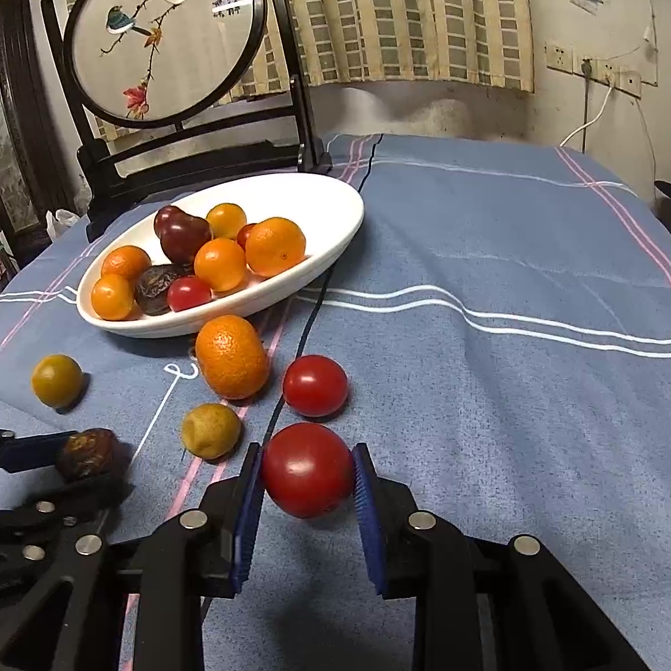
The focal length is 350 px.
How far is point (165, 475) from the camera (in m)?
0.16
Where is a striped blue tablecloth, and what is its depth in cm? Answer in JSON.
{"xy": [537, 376], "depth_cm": 16.3}
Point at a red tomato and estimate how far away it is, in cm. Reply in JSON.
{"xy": [307, 470], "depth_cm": 10.3}
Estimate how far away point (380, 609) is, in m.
0.11
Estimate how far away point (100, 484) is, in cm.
14.1
